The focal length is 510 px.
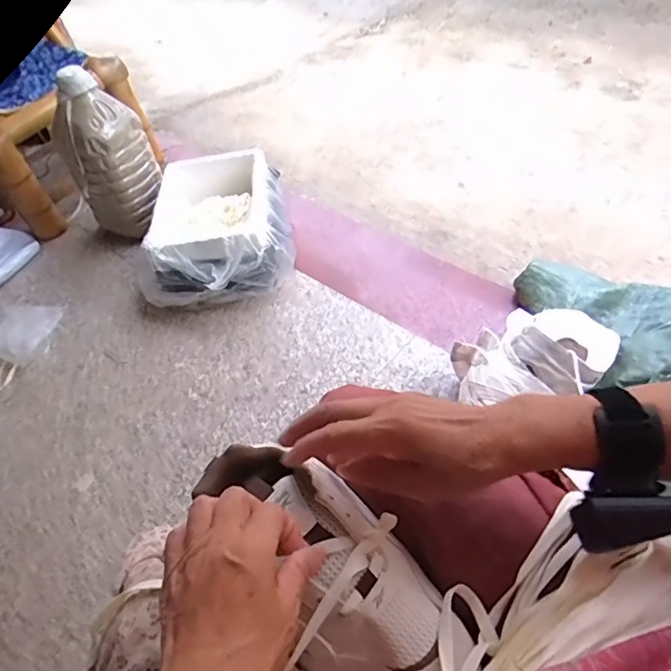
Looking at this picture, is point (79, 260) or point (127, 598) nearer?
point (127, 598)

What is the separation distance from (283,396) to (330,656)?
65.8 centimetres

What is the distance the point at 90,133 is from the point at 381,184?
759 millimetres

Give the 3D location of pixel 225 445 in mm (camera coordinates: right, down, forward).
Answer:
(-199, 199, 925)

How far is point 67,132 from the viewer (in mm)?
1189

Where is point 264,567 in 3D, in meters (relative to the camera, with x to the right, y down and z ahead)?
(-0.039, 0.129, 0.284)

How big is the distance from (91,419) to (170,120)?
125.1 centimetres

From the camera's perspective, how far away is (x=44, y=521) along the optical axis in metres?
0.885

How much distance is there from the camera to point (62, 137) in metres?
1.223

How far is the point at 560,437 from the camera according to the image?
1.030 feet

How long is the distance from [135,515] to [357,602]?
2.158ft

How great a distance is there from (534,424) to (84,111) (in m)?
1.250

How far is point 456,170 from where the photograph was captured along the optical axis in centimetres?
153.4

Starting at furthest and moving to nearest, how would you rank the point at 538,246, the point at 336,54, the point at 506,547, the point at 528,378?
the point at 336,54
the point at 538,246
the point at 528,378
the point at 506,547

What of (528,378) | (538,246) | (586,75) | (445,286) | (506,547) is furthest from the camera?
(586,75)

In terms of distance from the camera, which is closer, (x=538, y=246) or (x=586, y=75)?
(x=538, y=246)

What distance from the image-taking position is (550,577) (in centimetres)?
33.6

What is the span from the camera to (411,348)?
1026 millimetres

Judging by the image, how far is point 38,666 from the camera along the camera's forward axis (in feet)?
2.428

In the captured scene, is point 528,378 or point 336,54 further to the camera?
point 336,54

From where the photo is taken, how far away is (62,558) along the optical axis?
0.837 m

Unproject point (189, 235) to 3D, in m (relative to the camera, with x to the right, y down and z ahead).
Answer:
(-0.330, -0.225, 1.157)

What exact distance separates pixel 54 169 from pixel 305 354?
1219mm
